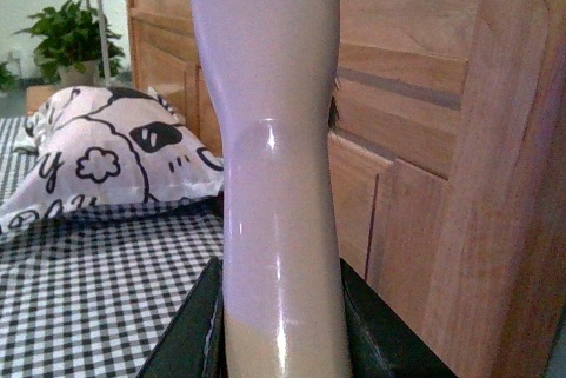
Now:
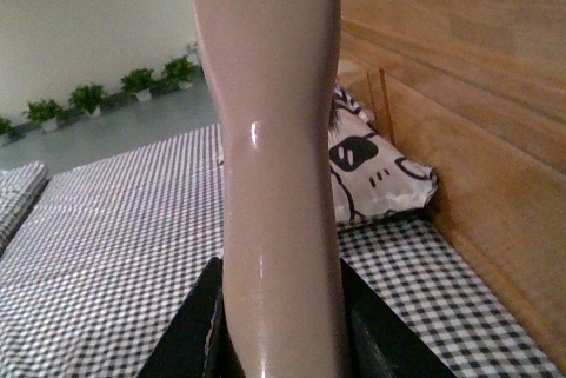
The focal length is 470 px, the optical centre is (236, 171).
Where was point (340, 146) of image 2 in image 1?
[145, 128]
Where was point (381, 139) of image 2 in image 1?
[187, 130]
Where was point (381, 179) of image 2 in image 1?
[181, 165]
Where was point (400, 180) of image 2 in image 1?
[199, 169]
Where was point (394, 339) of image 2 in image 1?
on the gripper
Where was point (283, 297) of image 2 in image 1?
moved
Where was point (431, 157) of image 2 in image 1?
hidden
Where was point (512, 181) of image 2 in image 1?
hidden
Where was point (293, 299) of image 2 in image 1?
moved
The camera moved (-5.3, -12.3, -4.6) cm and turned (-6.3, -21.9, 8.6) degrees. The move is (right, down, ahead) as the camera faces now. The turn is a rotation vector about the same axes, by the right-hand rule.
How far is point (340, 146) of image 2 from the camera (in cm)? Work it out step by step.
In image 1: (145, 128)
Lens distortion: small
With the camera's turn undone = (145, 128) rotated by (6.3, 21.9, -8.6) degrees = (317, 76)
Shift in y = 76 - 146 = -70 px
Pixels from centre = 76 - 171 = -95 px
Depth = (focal length × move down - pixels from centre × move ahead) / shift = (470 × (-12.3) - (-95) × (-4.6)) / (-70) = (-5781 - 437) / (-70) = -6218 / (-70) = 88.8 cm
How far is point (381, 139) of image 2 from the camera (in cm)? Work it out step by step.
In image 1: (187, 130)
Lens distortion: small
With the camera's turn undone = (187, 130) rotated by (6.3, 21.9, -8.6) degrees = (360, 69)
Shift in y = 69 - 139 = -70 px
Pixels from centre = 69 - 171 = -102 px
Depth = (focal length × move down - pixels from centre × move ahead) / shift = (470 × (-12.3) - (-102) × (-4.6)) / (-70) = (-5781 - 469.2) / (-70) = -6250.2 / (-70) = 89.3 cm
